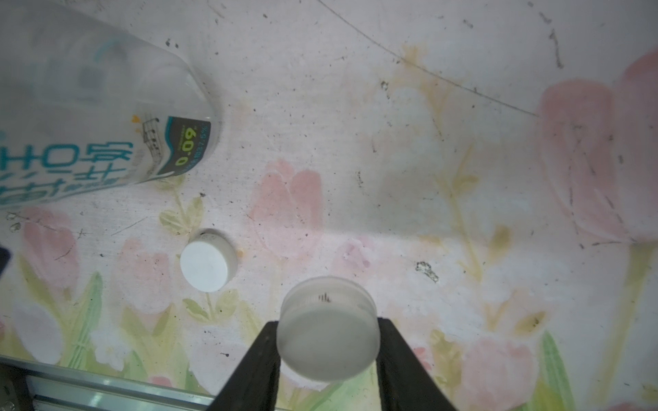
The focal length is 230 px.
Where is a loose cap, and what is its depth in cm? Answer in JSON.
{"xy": [208, 262], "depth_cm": 16.9}
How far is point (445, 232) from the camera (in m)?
0.15
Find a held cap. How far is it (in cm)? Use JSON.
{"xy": [328, 333], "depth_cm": 8.2}
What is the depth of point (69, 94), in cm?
7.4
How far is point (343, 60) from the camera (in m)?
0.14
